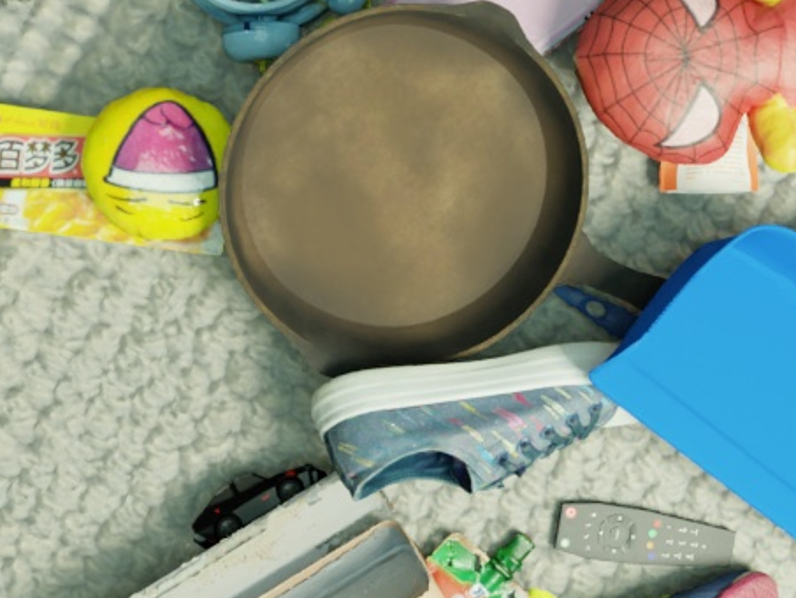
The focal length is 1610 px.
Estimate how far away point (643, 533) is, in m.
1.10
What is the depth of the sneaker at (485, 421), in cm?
101.8
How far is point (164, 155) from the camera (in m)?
0.95
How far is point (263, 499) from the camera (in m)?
1.01
